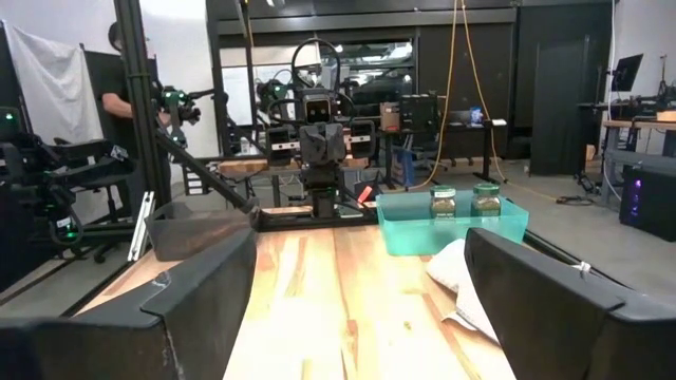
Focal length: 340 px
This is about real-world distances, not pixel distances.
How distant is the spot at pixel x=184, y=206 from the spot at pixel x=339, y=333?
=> 49.6 cm.
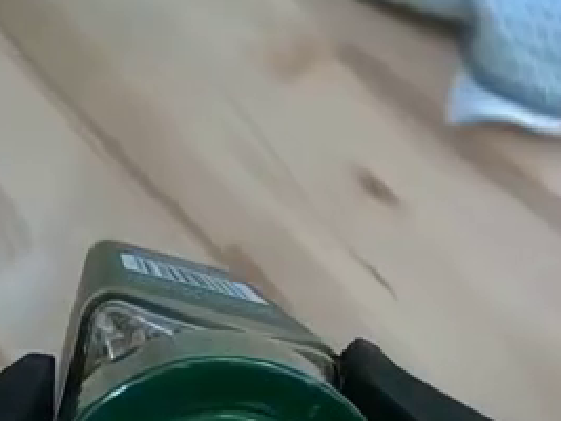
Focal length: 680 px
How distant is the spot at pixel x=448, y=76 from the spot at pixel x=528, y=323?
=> 12.0 cm.
